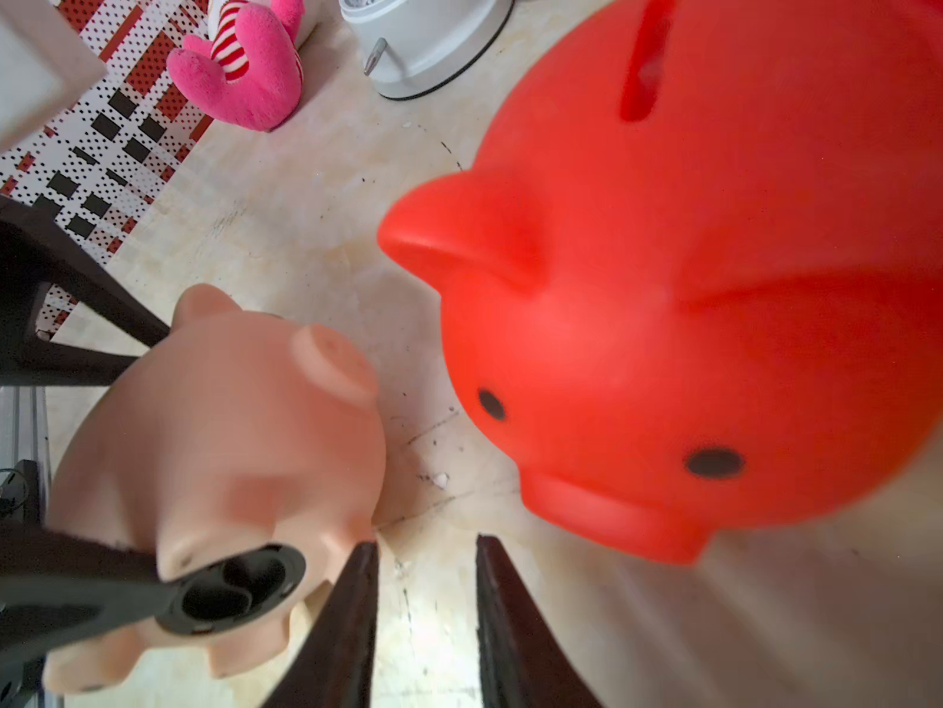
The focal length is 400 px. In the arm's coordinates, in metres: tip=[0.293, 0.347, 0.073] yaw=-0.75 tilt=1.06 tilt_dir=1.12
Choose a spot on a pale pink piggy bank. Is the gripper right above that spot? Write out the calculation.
Pale pink piggy bank: pixel (227, 453)
Going straight down, the gripper lands at: (504, 581)
Gap right in the picture: about -0.047 m
Gap up in the picture: about 0.027 m
Picture right, in the arm's axes = (cos(yaw), sin(yaw)) = (cos(-0.75), sin(-0.75)) = (0.732, -0.682)
Picture up, in the arm's axes = (-sin(yaw), cos(yaw)) = (0.682, 0.732)
Move = gap right * picture right + gap up * picture up = -0.047 * (0.732, -0.682) + 0.027 * (0.682, 0.732) = (-0.016, 0.052) m
New position = tip + move = (0.293, 0.347) + (-0.016, 0.052) = (0.277, 0.399) m
Distance to move = sqrt((-0.016)^2 + 0.052^2) = 0.054 m
Lined up (within 0.02 m)? 0.054 >= 0.02, so no
